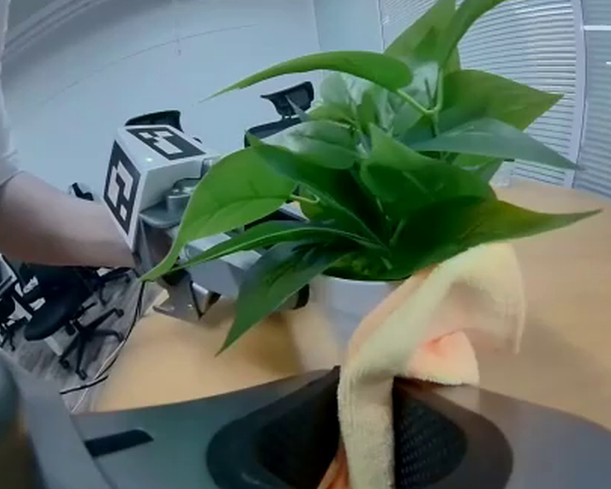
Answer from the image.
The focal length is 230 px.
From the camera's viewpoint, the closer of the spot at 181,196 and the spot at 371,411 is the spot at 371,411.
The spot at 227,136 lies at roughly 2.259 m from the camera.
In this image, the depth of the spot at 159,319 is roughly 0.272 m.
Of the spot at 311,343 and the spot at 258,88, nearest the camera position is the spot at 311,343.
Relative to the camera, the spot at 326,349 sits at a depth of 0.180 m.
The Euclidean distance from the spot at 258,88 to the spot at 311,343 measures 2.560 m.
